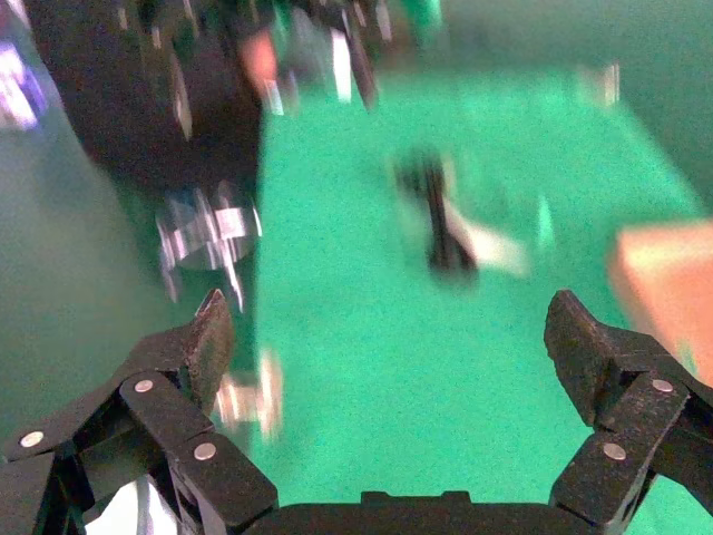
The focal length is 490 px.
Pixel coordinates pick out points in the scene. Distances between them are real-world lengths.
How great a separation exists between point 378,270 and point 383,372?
12.0 cm

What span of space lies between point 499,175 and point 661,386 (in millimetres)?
564

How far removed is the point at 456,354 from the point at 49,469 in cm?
42.5

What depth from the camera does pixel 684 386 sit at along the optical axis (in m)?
0.096

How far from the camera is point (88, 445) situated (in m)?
0.090

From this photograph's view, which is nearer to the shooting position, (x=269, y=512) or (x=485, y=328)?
(x=269, y=512)

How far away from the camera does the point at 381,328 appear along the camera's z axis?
49.0cm

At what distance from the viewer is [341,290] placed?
1.696ft

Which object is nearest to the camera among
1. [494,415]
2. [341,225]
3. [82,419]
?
[82,419]

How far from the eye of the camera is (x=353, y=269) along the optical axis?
534 mm

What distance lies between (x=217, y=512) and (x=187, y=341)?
56 millimetres

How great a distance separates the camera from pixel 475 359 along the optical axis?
469 millimetres

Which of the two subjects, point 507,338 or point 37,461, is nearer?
point 37,461

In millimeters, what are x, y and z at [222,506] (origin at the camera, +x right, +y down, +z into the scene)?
(-19, 35, 69)

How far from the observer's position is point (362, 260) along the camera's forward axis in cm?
54.0

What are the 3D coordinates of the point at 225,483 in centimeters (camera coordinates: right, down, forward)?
(-2.0, 3.3, 7.4)

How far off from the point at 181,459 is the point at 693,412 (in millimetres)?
99

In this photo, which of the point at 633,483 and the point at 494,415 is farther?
the point at 494,415

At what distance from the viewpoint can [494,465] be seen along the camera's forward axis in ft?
1.337

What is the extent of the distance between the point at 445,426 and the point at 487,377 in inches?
2.56

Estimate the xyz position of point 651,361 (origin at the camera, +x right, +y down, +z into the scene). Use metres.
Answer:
(0.066, 0.021, 0.108)

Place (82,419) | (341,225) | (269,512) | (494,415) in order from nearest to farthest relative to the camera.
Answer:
1. (269,512)
2. (82,419)
3. (494,415)
4. (341,225)

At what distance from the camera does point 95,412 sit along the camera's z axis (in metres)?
0.094
